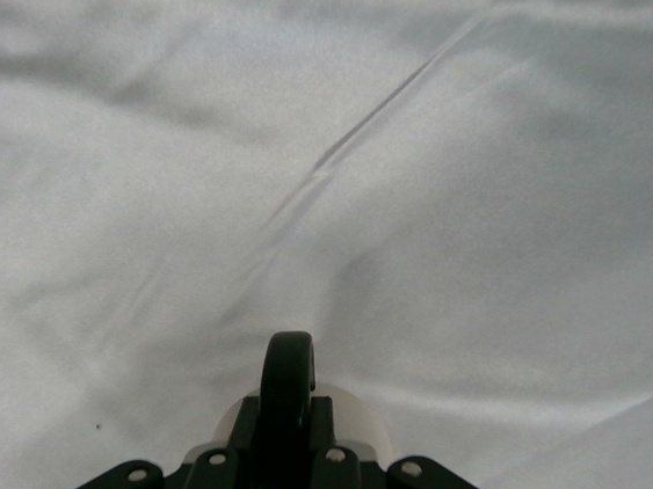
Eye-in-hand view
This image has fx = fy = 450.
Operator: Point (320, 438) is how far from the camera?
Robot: 128 mm
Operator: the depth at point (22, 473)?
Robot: 240 mm
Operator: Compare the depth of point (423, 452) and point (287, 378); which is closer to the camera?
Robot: Point (287, 378)
